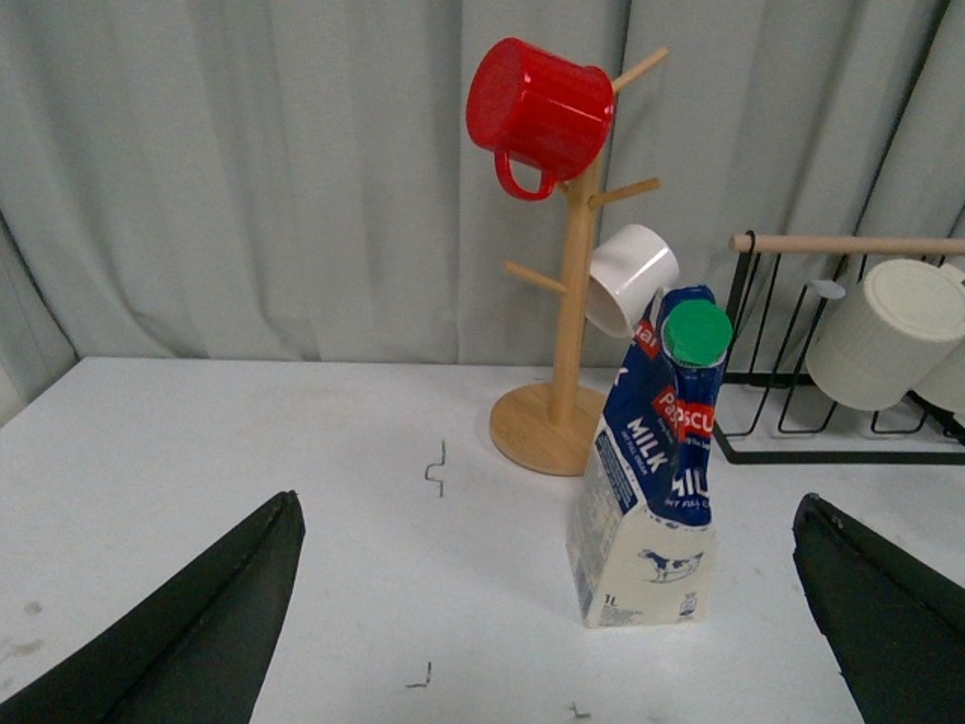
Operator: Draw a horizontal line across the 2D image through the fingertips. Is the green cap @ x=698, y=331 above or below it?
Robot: above
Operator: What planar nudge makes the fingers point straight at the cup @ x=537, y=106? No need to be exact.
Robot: right: 0.02 m and up: 0.03 m
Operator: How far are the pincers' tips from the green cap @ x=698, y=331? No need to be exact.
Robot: approximately 0.21 m
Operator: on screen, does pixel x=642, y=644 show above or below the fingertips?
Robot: below
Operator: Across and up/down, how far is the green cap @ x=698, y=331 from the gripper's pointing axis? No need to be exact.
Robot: right: 0.09 m and down: 0.05 m
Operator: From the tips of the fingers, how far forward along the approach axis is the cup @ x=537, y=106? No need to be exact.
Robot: approximately 0.31 m
